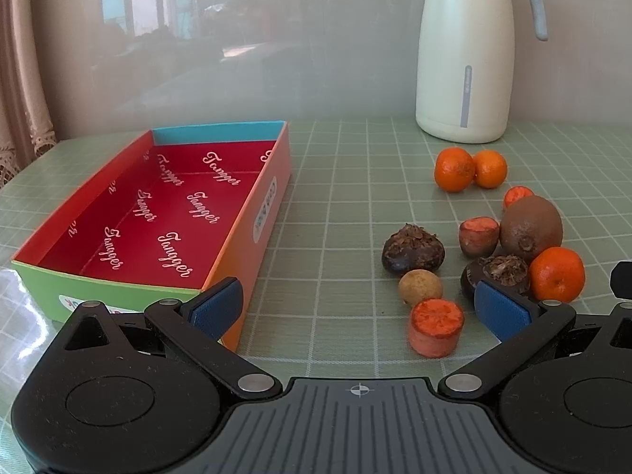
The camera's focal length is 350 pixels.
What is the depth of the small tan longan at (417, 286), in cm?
21.2
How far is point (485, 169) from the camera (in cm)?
32.4
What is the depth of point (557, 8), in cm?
43.9
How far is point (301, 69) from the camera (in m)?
0.510
